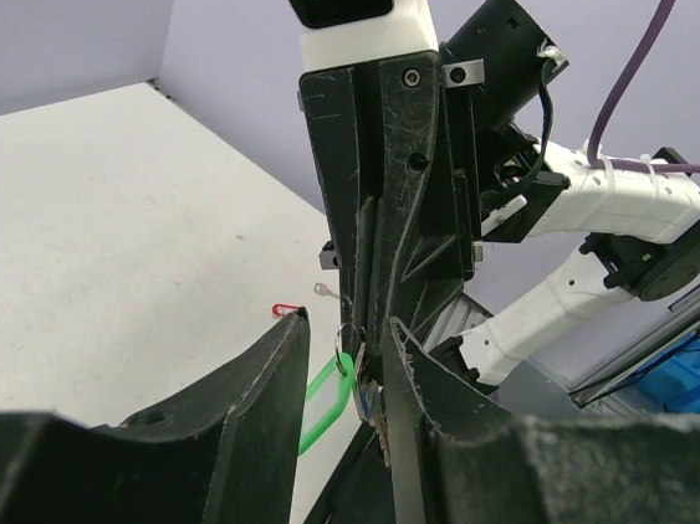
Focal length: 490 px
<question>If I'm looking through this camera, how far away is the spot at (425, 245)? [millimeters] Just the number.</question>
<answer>209</answer>
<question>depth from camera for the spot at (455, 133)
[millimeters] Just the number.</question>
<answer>214</answer>
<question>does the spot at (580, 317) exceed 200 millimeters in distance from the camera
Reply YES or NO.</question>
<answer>YES</answer>
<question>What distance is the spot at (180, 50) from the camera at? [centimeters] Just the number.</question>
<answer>95.8</answer>
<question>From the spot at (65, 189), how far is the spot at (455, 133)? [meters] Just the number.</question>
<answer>0.663</answer>
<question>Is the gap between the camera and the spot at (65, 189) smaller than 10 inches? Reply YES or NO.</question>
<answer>NO</answer>
